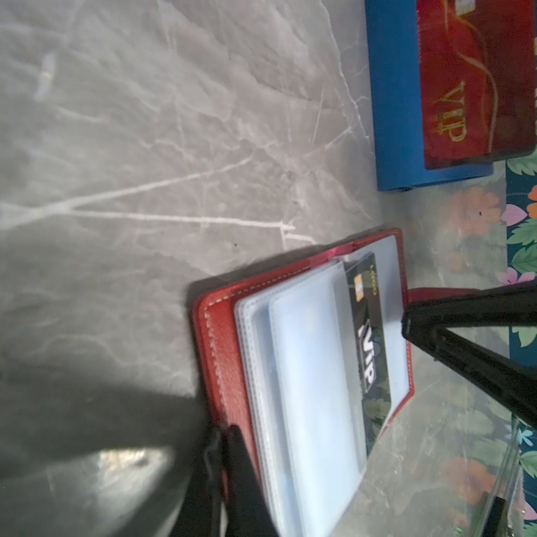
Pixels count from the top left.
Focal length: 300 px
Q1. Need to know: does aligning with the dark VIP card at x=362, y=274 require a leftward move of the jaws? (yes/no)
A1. no

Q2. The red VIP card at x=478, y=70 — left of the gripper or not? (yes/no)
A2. no

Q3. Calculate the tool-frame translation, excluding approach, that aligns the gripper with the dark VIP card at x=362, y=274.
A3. The gripper should go 6.4 cm to the right and 2.1 cm up.

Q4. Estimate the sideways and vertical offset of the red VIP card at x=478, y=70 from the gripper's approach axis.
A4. In the gripper's frame, pointing the fingers straight at the red VIP card at x=478, y=70 calls for a shift of 13.1 cm to the right and 10.5 cm up.

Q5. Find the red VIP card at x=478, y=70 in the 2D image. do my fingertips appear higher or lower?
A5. In the 2D image, the fingertips appear lower than the red VIP card at x=478, y=70.

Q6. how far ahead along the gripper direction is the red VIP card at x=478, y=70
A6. That'd be 12.1 cm.

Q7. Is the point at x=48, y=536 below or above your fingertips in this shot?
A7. The point at x=48, y=536 appears below the fingertips in the shot.

